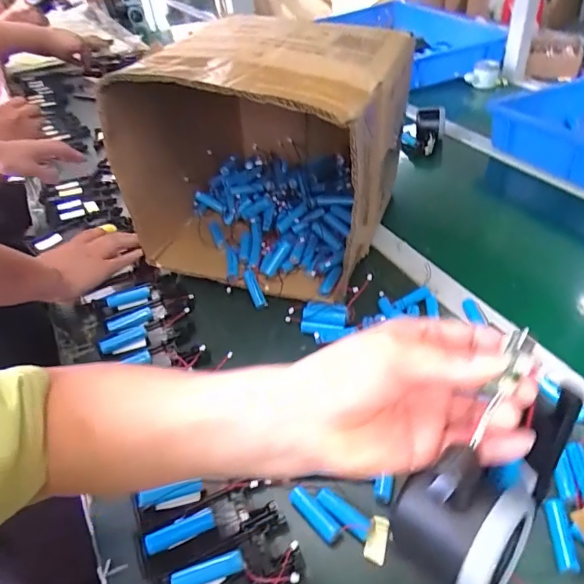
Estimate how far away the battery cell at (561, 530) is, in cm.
34.1
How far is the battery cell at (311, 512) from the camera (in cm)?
36.7
